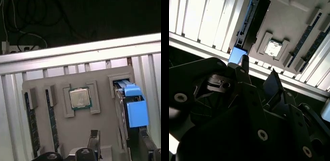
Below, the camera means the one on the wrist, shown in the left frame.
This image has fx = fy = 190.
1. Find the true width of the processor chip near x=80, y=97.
0.033 metres
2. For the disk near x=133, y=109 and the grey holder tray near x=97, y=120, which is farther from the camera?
the grey holder tray
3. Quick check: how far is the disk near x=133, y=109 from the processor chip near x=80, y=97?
0.159 metres
